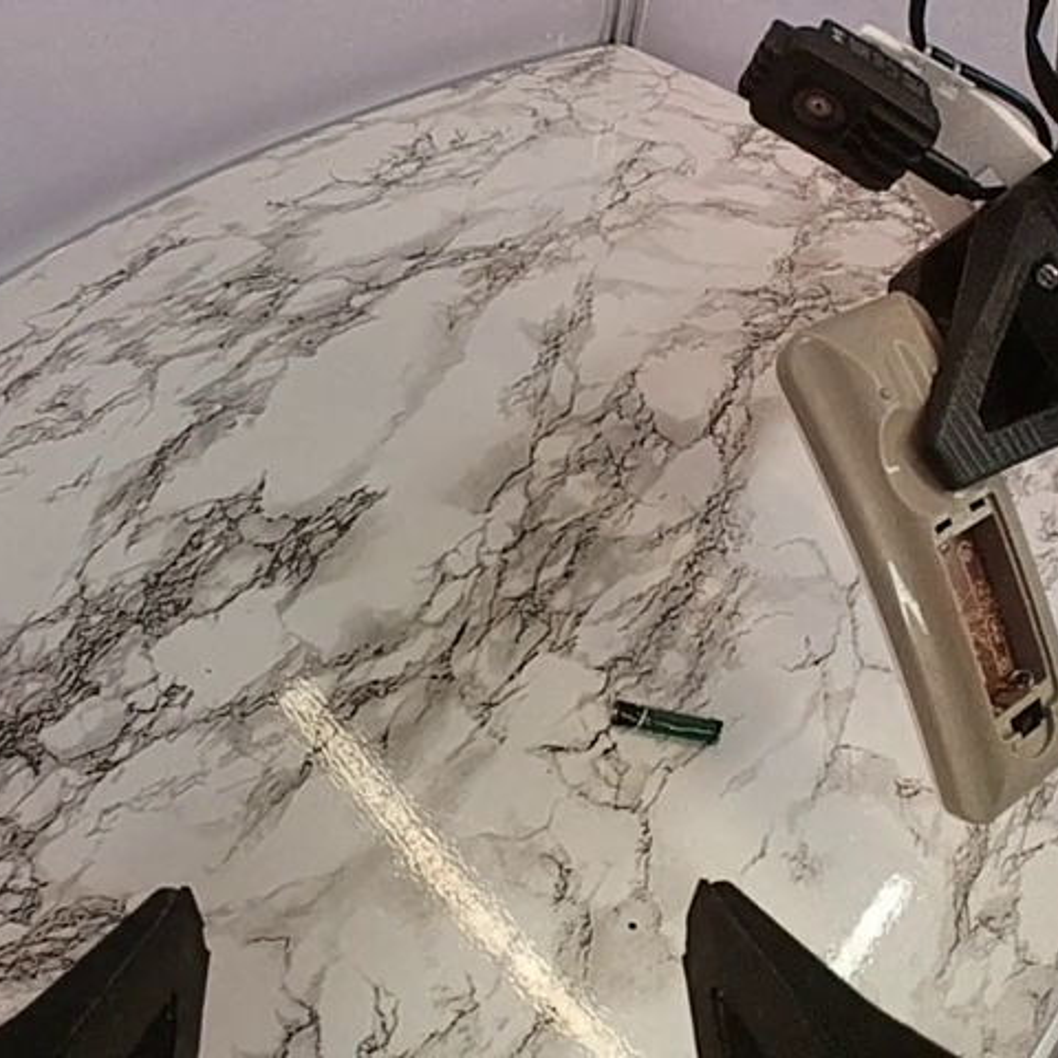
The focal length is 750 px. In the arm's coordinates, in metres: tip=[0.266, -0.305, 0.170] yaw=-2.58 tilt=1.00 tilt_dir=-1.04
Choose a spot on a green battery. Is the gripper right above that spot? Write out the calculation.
Green battery: at (660, 721)
Going straight down, the gripper lands at: (435, 962)
Offset right in the image ≈ 0.085 m
Offset up in the image ≈ 0.083 m
Image right, in the arm's axes = (cos(yaw), sin(yaw)) = (cos(-2.58), sin(-2.58)) = (-0.846, -0.533)
Image up, in the arm's axes = (-sin(yaw), cos(yaw)) = (0.533, -0.846)
Move = offset right × image right + offset up × image up = 0.085 × (-0.846, -0.533) + 0.083 × (0.533, -0.846) = (-0.028, -0.116) m
Goal = tip + move = (0.266, -0.305) + (-0.028, -0.116) = (0.238, -0.421) m
Distance to move = √((-0.028)² + (-0.116)²) = 0.119 m
Lined up (within 0.02 m)? 0.119 ≥ 0.02, so no
